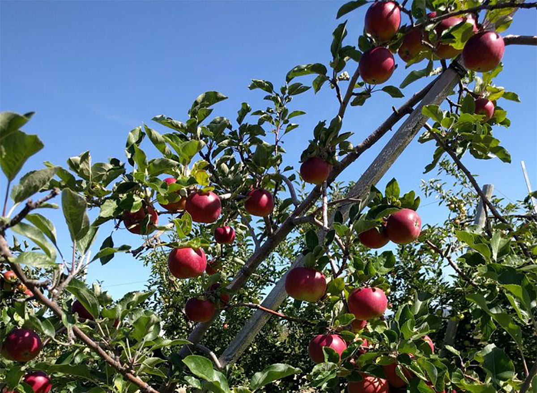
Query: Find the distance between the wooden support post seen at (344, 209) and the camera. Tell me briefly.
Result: 1.36 m or so.
